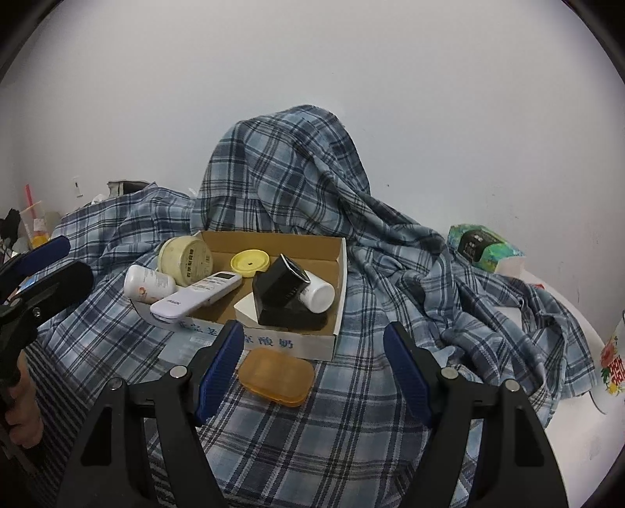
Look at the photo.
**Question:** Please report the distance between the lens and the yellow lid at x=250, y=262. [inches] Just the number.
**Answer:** 13.8

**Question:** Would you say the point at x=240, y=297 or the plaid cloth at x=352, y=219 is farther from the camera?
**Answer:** plaid cloth at x=352, y=219

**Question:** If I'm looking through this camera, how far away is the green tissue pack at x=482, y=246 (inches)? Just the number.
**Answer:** 12.6

